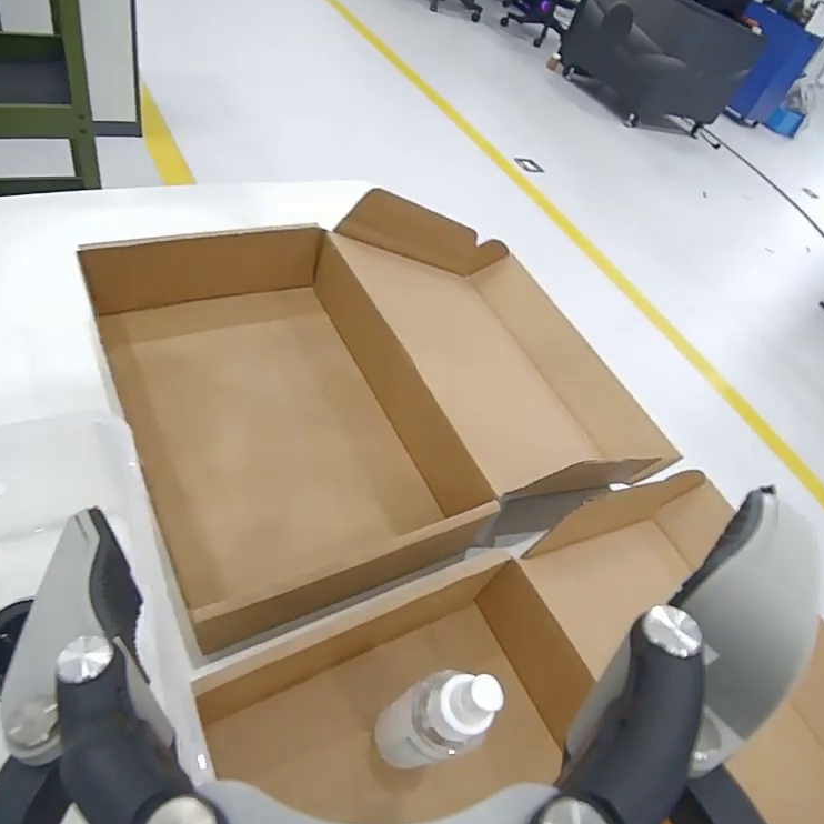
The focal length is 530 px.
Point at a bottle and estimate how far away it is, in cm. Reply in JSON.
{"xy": [435, 720], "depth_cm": 24.0}
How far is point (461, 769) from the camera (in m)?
0.328
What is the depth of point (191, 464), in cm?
39.8
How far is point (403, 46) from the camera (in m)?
2.674
